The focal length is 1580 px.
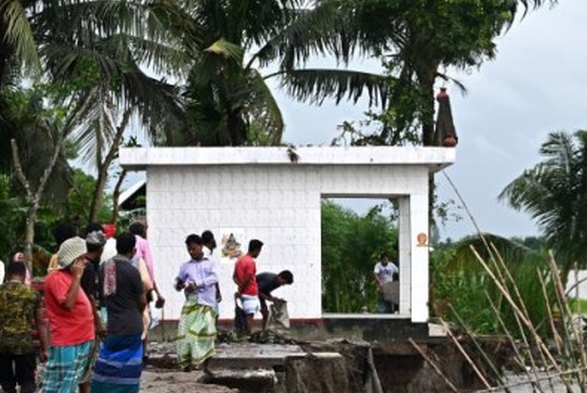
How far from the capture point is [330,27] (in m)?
30.0

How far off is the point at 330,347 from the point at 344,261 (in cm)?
886

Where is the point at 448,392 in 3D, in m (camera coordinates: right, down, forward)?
(2.83, 3.57, 28.86)

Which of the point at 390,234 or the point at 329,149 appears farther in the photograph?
the point at 390,234

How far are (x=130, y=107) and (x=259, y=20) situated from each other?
316 cm

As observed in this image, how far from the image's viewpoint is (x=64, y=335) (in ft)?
34.4

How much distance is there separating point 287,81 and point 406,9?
2648 mm

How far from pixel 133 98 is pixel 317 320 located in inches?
255

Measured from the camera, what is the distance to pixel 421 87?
31325mm

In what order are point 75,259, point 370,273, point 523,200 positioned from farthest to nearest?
1. point 523,200
2. point 370,273
3. point 75,259

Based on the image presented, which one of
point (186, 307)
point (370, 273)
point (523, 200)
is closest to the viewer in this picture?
point (186, 307)

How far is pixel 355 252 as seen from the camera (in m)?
30.1

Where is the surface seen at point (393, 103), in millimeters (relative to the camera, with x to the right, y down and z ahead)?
(1964, -1830, 31404)

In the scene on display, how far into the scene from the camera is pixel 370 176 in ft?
79.5

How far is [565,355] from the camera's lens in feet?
72.5

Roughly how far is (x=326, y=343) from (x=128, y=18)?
22.9 ft

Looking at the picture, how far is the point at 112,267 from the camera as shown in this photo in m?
11.9

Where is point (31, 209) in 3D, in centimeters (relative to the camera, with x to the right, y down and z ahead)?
(-437, 21, 2631)

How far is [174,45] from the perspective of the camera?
26727 millimetres

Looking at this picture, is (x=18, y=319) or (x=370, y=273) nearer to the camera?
(x=18, y=319)

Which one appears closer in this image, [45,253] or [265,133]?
[45,253]

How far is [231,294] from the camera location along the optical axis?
23.3 meters

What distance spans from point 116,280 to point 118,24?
14447 mm
